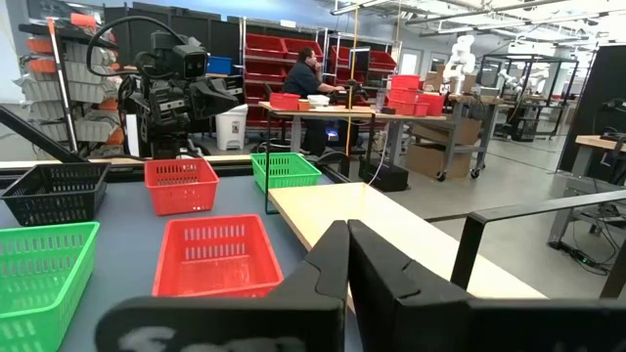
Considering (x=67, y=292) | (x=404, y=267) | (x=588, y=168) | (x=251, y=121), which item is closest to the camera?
(x=404, y=267)

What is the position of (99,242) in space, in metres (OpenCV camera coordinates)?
(-0.301, 0.088, 0.441)

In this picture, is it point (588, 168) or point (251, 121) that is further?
point (251, 121)

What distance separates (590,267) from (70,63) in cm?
371.5

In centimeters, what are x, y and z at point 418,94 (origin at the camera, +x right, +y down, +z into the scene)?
(92.8, -76.2, 281.1)

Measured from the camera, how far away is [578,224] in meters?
2.87

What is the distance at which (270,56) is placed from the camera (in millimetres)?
3437

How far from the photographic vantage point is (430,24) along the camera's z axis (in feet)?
14.01

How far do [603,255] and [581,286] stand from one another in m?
0.65

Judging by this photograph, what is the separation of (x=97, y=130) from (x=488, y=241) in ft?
9.69

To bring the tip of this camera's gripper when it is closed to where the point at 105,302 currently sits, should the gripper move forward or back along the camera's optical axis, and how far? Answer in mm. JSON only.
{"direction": "forward", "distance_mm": 231}

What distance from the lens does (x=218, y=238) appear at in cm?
43.6

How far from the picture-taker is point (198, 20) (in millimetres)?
3250

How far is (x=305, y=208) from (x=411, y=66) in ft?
14.58

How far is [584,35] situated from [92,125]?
565.2cm

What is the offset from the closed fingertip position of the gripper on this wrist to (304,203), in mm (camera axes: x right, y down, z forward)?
(-25, 20, 408)

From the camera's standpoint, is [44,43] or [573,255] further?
[573,255]

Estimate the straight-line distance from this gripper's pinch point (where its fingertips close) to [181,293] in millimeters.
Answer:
320

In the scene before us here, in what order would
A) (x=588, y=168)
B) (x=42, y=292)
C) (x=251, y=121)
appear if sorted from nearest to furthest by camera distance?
(x=42, y=292), (x=588, y=168), (x=251, y=121)

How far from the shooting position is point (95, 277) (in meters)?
0.38

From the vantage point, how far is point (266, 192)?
0.57 metres

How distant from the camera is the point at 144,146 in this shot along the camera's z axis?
26.20 inches

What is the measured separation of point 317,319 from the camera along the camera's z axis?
0.115 ft

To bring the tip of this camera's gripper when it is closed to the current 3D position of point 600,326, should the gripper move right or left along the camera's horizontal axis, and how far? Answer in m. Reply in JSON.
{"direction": "right", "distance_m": 0.022}

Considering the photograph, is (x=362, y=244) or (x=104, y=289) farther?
(x=104, y=289)

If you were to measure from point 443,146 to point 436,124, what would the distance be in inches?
13.21

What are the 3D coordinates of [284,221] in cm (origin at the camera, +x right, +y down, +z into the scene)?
(-5.2, 7.3, 55.7)
